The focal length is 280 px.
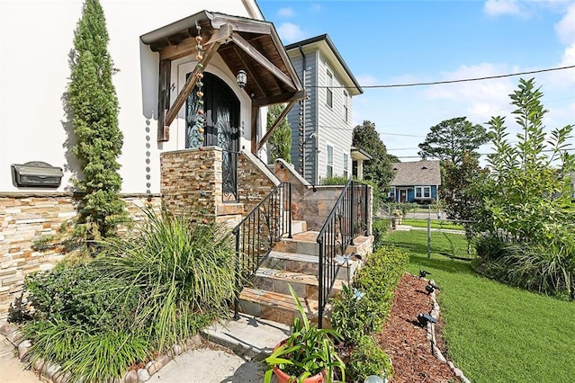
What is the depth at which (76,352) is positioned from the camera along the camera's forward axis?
269 centimetres

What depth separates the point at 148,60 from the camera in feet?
17.7

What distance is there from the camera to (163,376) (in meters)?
2.70

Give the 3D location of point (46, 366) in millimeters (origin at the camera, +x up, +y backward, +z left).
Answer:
(-1707, -2697, 2352)

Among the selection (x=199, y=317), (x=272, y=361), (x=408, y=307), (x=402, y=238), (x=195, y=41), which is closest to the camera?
(x=272, y=361)

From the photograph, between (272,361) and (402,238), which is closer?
(272,361)

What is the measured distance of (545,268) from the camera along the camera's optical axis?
5.32 meters

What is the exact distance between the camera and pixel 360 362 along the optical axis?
241 cm

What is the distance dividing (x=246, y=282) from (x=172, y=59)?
455 cm

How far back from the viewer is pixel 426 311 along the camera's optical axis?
13.0 ft

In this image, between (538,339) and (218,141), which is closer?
(538,339)

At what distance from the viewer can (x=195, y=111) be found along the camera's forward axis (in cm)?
633

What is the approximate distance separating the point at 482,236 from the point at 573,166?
2326 mm

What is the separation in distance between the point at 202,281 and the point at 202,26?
4.17 metres

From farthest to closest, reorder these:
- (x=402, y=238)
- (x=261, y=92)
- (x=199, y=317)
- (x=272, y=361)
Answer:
(x=402, y=238), (x=261, y=92), (x=199, y=317), (x=272, y=361)

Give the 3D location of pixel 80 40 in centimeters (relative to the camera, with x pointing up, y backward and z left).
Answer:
(236, -434, 325)

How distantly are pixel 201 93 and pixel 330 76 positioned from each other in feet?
30.6

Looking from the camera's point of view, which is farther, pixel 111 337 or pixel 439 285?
pixel 439 285

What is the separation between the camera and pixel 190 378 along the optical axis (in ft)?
8.78

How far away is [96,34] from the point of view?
4472 mm

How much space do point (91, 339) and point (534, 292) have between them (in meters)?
7.08

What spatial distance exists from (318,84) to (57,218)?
32.6ft

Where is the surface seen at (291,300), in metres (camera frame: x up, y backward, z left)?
(-1.47, -3.72, -0.06)
